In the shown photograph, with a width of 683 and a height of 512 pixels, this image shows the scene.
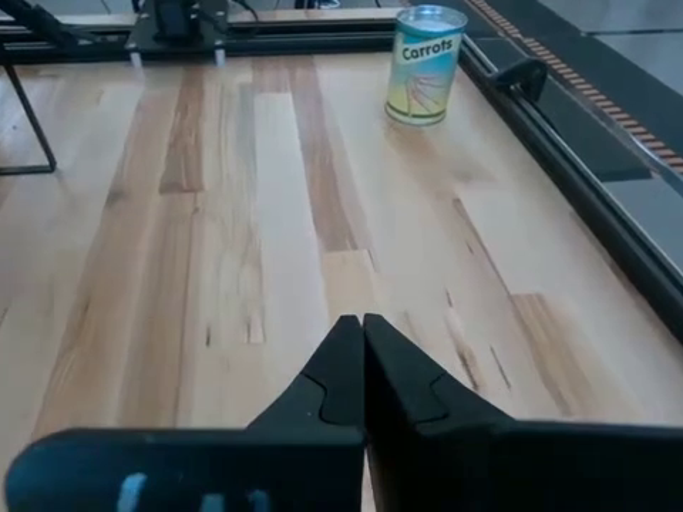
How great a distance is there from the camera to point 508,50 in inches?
119.02

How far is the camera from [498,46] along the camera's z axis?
10.086 ft

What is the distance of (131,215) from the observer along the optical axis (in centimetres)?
37.5

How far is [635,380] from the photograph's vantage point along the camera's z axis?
289 millimetres

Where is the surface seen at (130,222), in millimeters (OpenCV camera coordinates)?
(-174, -28, 369)

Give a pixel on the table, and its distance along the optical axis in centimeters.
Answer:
(345, 285), 33.4 centimeters

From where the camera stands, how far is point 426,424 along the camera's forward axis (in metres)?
0.060

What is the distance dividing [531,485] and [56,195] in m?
0.446

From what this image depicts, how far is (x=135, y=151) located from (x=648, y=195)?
2.137 metres

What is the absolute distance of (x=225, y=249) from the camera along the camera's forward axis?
0.353 m

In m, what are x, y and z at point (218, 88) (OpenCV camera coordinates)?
(-0.147, -0.198, 0.543)

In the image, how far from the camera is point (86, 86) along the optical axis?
0.534 metres

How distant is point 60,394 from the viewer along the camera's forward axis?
257mm

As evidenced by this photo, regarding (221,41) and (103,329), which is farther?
(221,41)

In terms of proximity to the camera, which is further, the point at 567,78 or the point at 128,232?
the point at 567,78

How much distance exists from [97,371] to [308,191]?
0.226 metres

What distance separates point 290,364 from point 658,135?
2.670 metres

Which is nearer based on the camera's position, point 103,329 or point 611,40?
point 103,329
